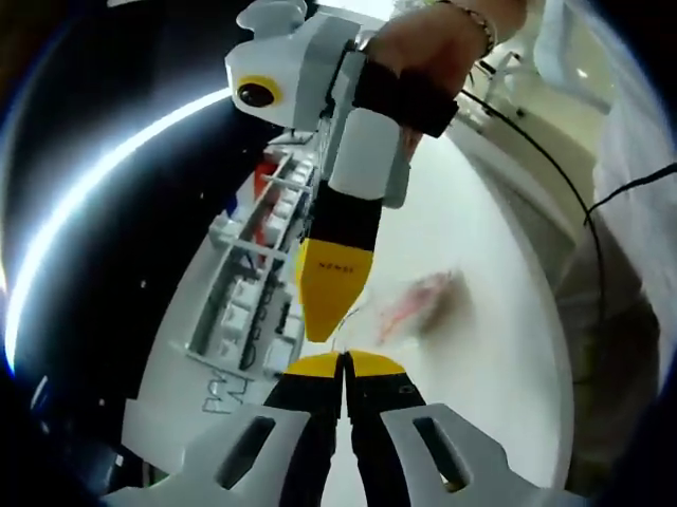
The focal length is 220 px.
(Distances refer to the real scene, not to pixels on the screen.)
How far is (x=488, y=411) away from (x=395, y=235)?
0.282 meters

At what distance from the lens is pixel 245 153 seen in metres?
3.812

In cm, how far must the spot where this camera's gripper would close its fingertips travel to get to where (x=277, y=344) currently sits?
255.7

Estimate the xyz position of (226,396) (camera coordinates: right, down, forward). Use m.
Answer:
(-1.376, 1.681, 2.012)

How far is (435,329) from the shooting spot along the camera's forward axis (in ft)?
0.558

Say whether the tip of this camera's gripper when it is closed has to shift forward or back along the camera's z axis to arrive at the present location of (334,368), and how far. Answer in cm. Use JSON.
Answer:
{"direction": "back", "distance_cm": 3.6}

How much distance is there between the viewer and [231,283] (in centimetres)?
284.7

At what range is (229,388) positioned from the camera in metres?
2.093

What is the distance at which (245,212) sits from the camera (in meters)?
3.104

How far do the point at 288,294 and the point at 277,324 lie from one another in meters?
0.440

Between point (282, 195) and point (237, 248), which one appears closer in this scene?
point (237, 248)

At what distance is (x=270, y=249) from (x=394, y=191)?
2.789 meters

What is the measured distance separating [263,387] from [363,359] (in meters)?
2.838

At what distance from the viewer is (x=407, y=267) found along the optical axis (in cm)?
26.2

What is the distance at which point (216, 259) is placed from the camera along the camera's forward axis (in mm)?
3100

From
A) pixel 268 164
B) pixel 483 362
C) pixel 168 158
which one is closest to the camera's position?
pixel 483 362

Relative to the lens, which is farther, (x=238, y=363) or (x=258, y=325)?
(x=258, y=325)

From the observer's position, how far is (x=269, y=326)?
107.51 inches

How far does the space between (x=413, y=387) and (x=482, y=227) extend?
129 millimetres

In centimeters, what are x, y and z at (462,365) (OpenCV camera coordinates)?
(8.0, 7.4, 12.1)

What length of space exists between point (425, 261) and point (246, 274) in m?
3.234

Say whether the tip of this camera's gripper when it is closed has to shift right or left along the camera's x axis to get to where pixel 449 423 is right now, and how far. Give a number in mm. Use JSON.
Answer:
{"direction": "right", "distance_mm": 35}

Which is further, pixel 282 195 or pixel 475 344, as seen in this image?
pixel 282 195

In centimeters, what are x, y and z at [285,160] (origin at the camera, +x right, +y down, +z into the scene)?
(-116.3, -191.4, 413.6)

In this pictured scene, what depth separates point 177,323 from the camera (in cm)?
229.2

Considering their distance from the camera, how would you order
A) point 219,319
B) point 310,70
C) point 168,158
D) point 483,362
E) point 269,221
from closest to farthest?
point 310,70
point 483,362
point 168,158
point 219,319
point 269,221

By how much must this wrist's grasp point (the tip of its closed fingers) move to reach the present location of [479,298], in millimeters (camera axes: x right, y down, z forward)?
(95, -21, 5)
